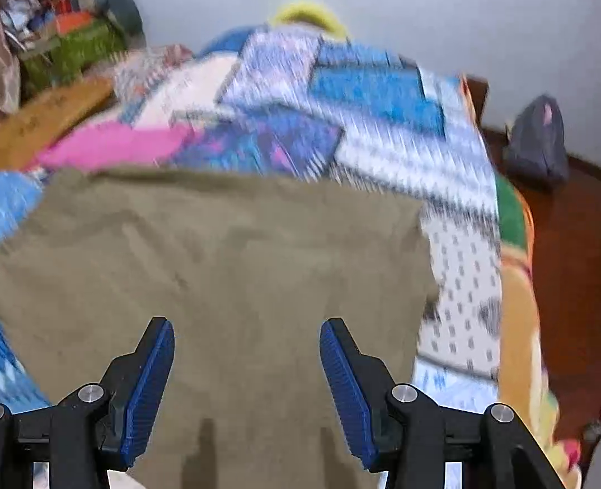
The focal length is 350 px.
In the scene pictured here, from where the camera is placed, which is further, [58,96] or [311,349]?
[58,96]

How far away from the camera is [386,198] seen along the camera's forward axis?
35.5 cm

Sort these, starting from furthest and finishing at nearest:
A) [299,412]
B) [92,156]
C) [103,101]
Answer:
1. [103,101]
2. [92,156]
3. [299,412]

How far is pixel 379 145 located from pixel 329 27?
4.118 ft

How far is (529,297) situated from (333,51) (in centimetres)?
66.0

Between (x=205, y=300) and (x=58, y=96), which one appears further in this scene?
(x=58, y=96)

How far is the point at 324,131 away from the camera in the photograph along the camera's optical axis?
44.1cm

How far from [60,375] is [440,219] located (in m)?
0.400

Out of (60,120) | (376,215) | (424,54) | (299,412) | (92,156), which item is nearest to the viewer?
(299,412)

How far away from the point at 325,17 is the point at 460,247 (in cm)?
141.0

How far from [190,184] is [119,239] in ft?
0.345

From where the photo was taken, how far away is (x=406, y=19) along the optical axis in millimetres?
1259

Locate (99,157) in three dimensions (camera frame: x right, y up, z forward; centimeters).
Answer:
(-30.1, 13.5, 44.9)

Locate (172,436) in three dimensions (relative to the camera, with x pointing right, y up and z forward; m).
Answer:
(-0.063, -0.101, 0.150)

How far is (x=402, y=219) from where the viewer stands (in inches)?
12.89

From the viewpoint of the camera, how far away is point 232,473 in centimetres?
14.8

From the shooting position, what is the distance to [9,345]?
15.2cm

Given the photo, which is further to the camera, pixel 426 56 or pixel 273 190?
pixel 426 56

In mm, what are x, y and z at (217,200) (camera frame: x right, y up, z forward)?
(-75, 41, 308)

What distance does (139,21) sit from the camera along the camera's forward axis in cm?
139.8

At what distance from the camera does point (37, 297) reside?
0.186 metres

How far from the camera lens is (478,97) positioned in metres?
0.867

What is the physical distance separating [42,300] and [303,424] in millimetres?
187
